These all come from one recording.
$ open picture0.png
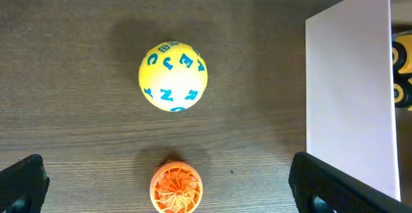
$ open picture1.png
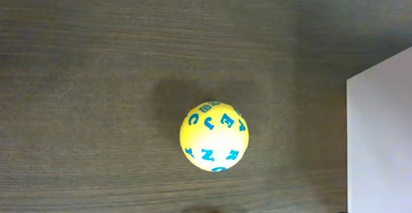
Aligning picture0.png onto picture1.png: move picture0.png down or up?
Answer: Down.
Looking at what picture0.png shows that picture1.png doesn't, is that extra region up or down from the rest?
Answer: Down.
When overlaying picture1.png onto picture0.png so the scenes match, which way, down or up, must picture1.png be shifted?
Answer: Up.
